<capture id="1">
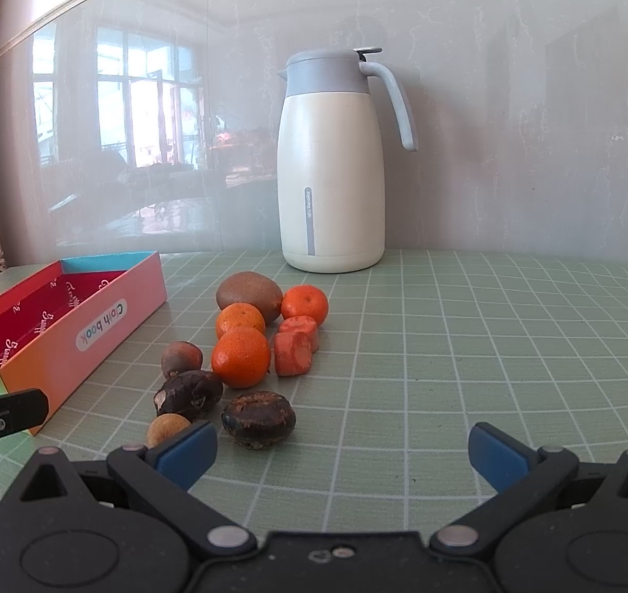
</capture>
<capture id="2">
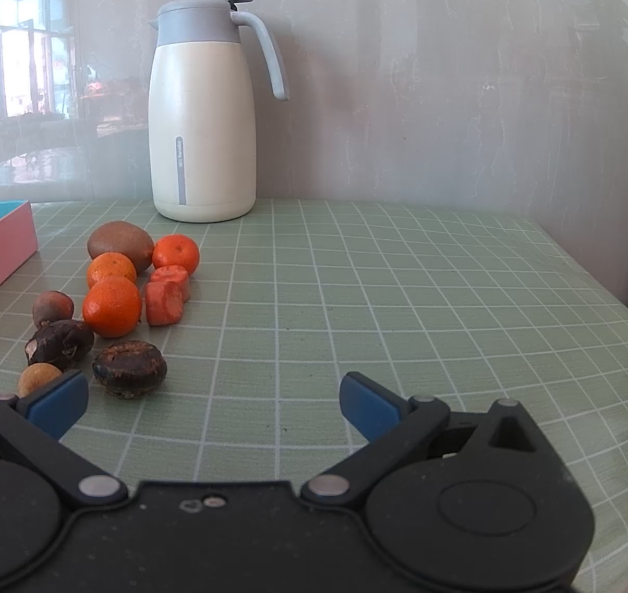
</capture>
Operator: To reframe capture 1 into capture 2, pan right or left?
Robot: right
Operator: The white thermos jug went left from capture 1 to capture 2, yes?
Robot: yes
